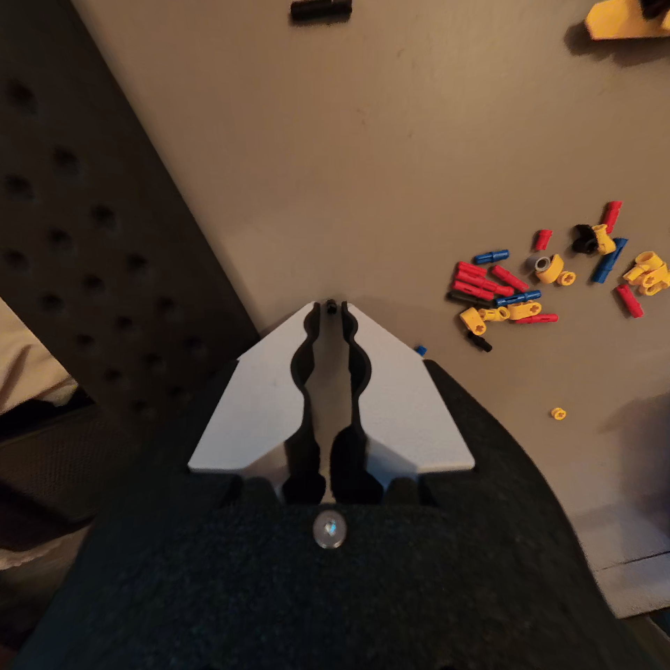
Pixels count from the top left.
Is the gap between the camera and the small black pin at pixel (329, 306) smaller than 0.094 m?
Nope.
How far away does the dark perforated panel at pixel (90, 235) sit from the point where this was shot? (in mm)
About 122 mm.
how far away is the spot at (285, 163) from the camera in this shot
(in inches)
About 5.2 in.
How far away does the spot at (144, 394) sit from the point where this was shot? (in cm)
About 15.2 cm.
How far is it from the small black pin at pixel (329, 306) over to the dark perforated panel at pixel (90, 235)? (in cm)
About 11.2 cm.
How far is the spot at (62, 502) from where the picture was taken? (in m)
About 0.230 m.
